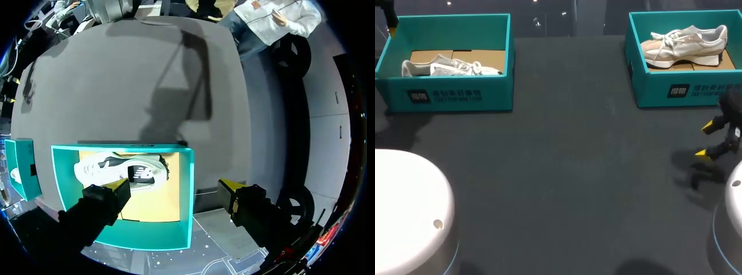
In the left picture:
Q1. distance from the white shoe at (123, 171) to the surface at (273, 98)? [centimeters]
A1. 201.0 cm

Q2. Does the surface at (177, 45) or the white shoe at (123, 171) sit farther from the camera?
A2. The surface at (177, 45)

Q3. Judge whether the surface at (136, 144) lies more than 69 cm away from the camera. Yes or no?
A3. No

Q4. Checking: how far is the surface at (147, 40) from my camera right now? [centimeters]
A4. 35.7 cm

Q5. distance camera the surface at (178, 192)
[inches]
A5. 14.6 in

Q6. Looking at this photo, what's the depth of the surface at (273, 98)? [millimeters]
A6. 1357 mm

